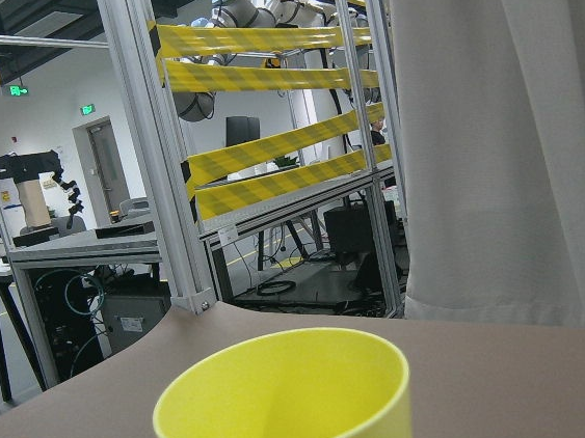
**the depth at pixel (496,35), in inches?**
33.2 inches

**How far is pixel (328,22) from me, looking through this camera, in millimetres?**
2272 millimetres

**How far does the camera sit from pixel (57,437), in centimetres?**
32.9 centimetres

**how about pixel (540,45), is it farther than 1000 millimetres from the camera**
No

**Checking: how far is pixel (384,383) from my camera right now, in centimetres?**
15.7 centimetres

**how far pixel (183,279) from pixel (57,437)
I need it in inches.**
7.8 inches

